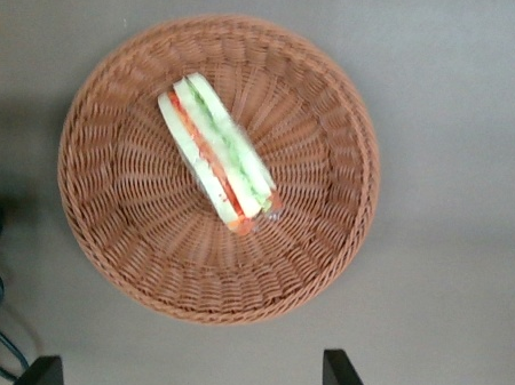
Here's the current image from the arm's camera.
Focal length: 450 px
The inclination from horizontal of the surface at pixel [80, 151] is 64°.
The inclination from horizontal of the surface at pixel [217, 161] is 42°.
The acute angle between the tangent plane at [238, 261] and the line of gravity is 89°.
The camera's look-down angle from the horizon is 73°.
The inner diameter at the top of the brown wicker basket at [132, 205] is 27 cm.
